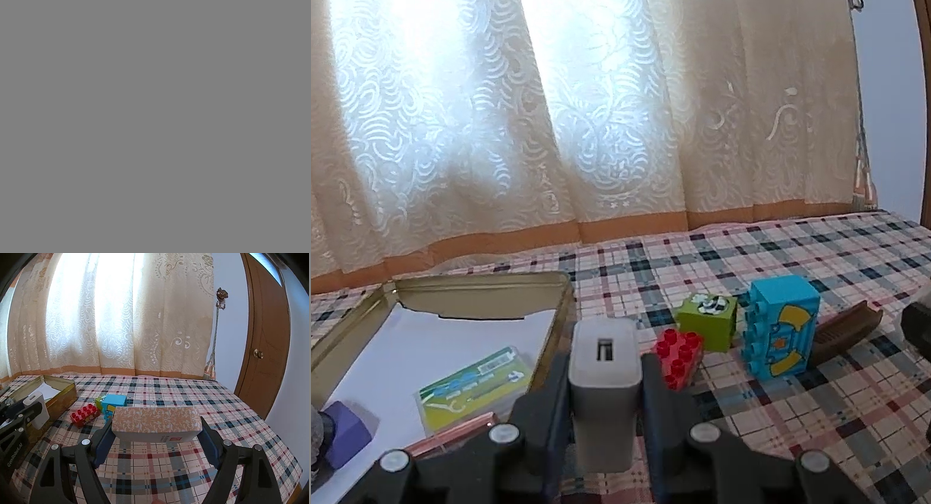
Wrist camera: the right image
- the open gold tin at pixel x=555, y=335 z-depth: 219 mm
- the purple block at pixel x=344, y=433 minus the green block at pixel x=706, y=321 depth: -95 mm
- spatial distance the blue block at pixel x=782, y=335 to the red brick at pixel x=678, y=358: 69 mm
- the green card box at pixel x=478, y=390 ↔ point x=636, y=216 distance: 335 mm
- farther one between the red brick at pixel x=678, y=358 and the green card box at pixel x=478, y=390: the red brick
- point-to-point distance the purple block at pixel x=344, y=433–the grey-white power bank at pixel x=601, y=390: 194 mm
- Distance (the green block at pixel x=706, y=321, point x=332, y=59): 514 mm
